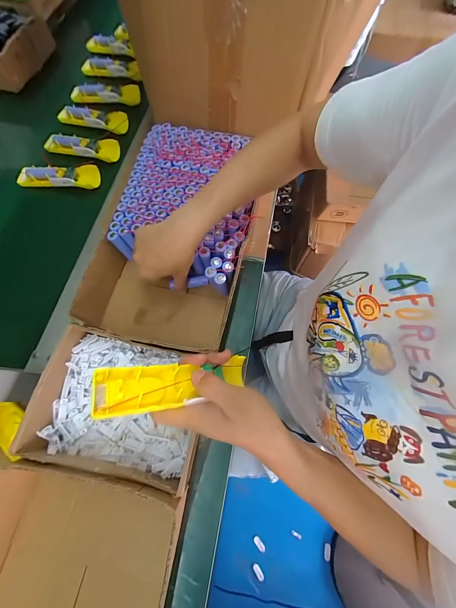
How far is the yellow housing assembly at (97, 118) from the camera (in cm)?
54.7
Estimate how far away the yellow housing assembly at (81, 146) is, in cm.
52.1
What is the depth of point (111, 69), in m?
0.580
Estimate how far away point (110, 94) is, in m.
0.557
